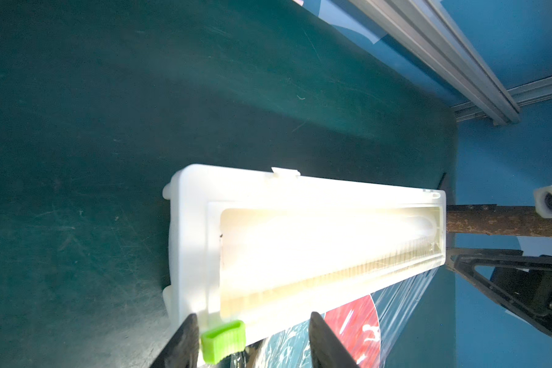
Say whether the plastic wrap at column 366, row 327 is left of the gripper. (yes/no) No.
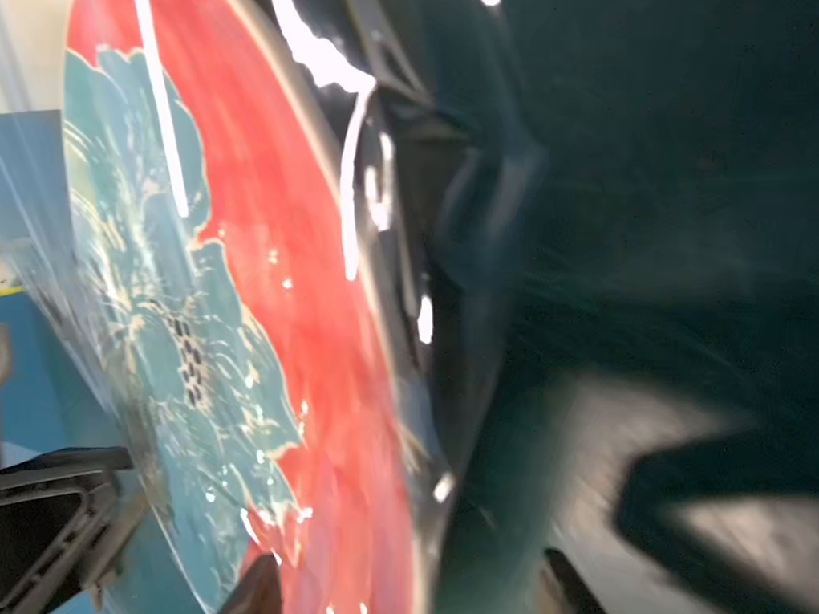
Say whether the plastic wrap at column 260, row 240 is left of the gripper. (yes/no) Yes.
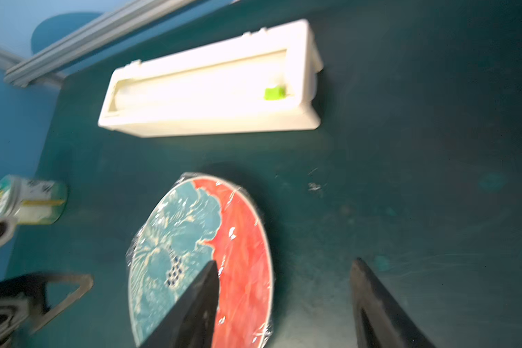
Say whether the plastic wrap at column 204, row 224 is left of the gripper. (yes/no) Yes.
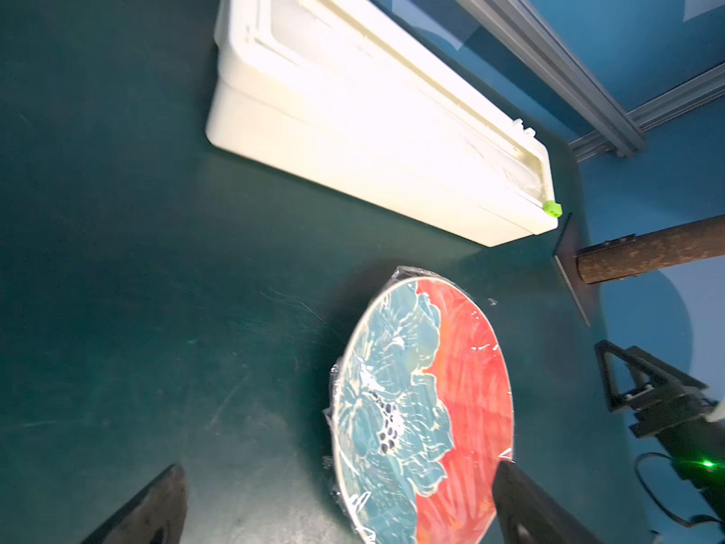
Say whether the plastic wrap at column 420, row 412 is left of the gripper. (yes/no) No.
